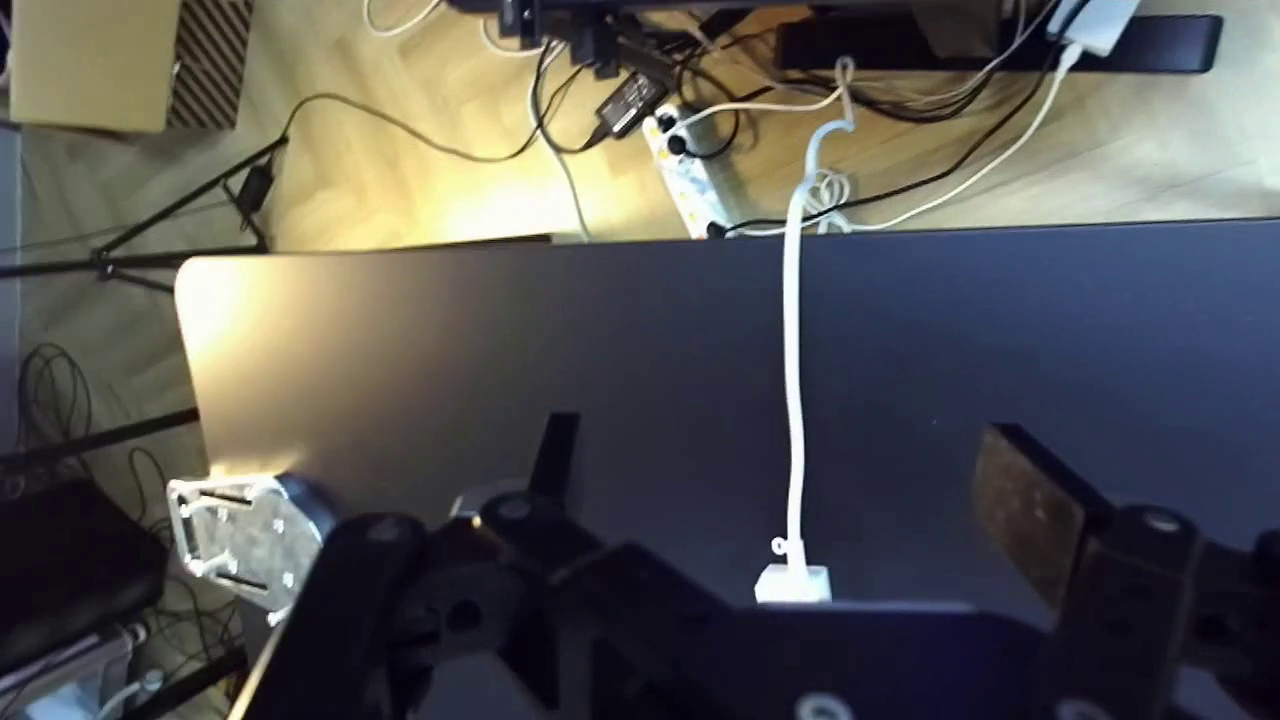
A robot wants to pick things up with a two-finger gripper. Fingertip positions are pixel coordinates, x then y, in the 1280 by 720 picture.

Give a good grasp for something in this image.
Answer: [[761, 555], [834, 590]]

